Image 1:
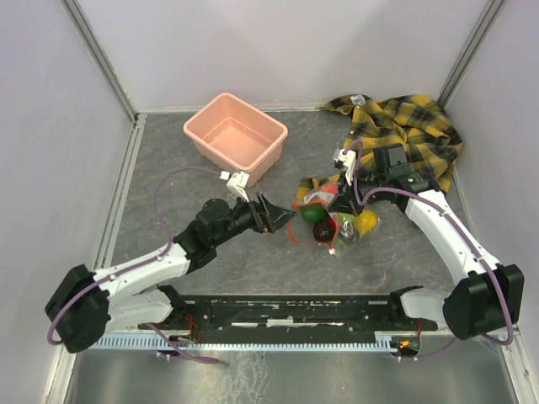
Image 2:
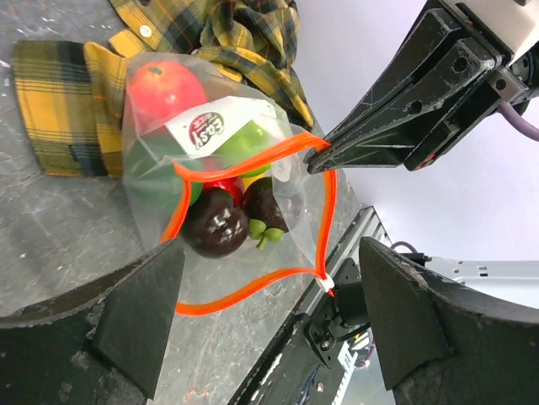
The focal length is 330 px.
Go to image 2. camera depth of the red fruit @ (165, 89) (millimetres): 296
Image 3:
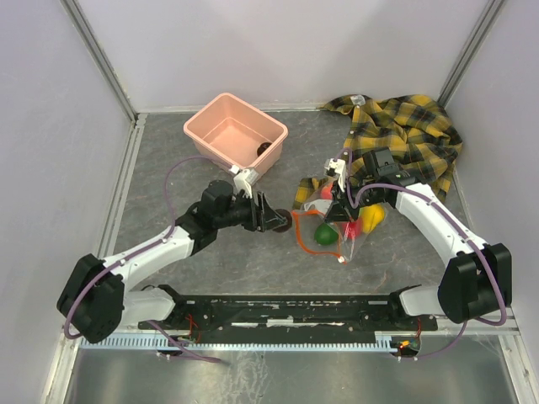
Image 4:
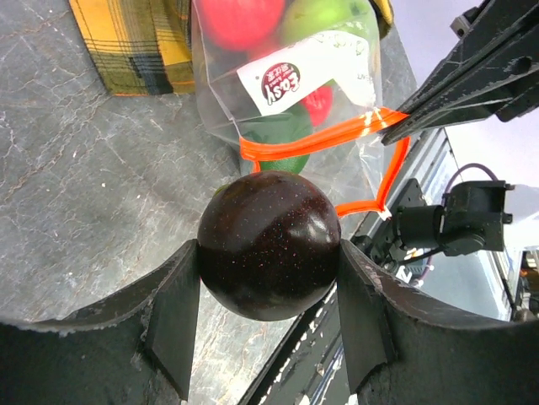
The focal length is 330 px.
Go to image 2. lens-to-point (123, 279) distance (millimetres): 98
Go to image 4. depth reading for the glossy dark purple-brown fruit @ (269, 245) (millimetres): 122
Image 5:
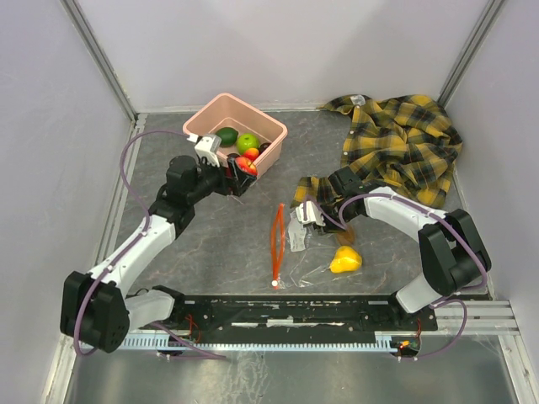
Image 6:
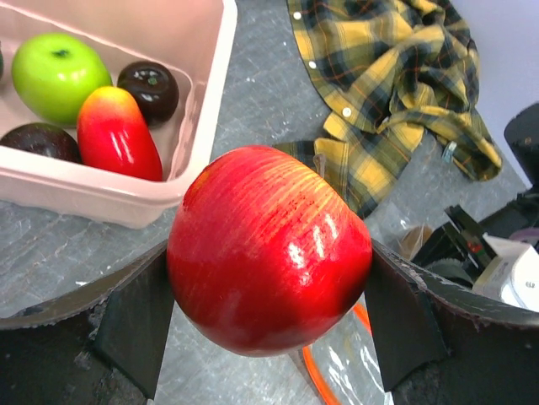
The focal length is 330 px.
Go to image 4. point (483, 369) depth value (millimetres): 45
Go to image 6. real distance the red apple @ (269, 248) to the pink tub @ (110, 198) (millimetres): 132
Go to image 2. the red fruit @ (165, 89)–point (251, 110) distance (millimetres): 112
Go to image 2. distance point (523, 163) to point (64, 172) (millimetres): 704
